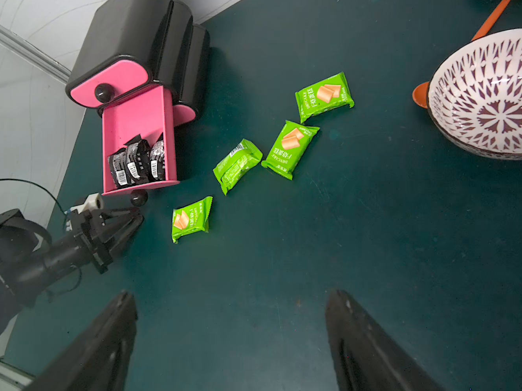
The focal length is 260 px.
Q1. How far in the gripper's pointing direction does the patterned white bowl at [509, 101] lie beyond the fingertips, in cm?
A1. 19.1 cm

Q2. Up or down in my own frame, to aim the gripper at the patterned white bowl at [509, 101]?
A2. up

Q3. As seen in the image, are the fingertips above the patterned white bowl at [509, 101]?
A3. no

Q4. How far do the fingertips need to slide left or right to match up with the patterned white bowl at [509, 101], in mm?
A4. 273 mm to the right

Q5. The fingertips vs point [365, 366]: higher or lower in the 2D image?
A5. higher

